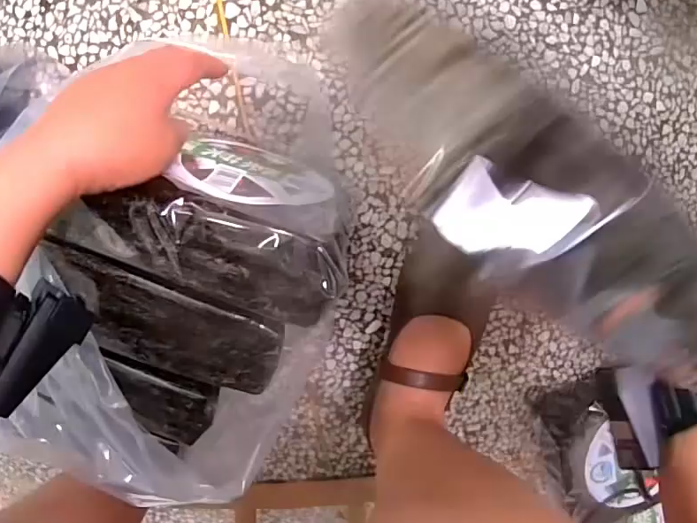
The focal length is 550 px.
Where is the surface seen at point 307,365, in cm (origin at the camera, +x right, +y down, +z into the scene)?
(-4.3, 10.7, 55.4)

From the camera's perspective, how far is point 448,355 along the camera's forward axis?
0.501 m

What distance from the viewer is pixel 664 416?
0.962 ft

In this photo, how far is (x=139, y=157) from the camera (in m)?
0.249

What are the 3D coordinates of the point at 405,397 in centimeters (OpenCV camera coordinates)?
(5.1, 11.9, 46.7)

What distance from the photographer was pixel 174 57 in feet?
0.911

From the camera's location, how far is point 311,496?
2.008 feet

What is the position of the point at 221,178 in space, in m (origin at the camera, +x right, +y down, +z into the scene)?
(-0.077, -0.051, 0.323)

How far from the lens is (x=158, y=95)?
0.260 m

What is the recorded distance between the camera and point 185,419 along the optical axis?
0.351m

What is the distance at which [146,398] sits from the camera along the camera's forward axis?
1.140 ft

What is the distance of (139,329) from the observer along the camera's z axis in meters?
0.325

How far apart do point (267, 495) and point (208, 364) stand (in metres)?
0.310

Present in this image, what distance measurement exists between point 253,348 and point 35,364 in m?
0.138
